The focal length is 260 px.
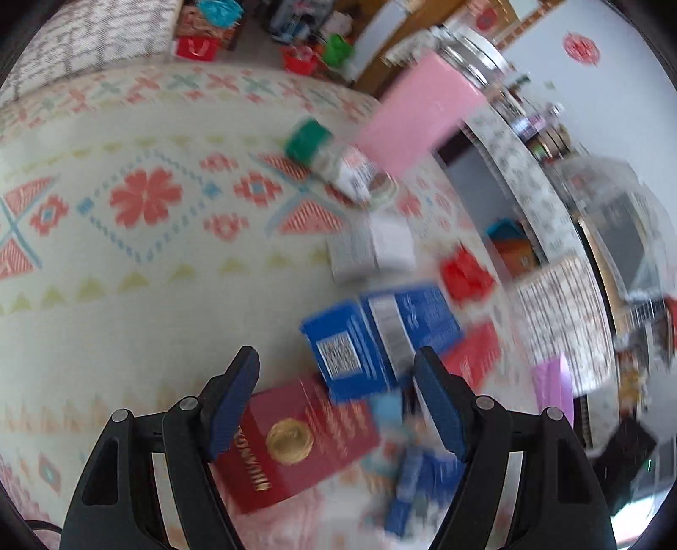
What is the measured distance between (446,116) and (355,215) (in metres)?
0.12

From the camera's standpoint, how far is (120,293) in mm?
109

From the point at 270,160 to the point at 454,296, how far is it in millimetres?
219

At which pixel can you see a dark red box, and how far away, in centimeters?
[292, 444], 10.2 centimeters

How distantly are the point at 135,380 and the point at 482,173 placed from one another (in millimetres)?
1812

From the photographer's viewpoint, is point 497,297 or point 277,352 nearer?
point 277,352

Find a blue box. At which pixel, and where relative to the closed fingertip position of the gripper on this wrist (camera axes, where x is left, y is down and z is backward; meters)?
(376, 338), offset (-0.017, -0.010, 0.018)

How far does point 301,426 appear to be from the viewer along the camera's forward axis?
0.355ft

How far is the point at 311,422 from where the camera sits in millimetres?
112

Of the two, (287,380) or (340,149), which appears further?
(340,149)

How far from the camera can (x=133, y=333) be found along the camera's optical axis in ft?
0.35

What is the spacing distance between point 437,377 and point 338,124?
0.30m

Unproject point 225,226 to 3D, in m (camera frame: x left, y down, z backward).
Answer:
(0.074, -0.036, -0.158)

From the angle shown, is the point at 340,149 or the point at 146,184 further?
the point at 340,149

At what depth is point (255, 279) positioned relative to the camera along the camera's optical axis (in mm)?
155

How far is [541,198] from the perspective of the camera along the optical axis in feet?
2.38

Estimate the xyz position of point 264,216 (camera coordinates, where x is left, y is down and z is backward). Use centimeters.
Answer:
(5.2, -4.6, -17.6)

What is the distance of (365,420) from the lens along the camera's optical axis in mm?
130

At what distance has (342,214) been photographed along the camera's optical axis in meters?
0.21
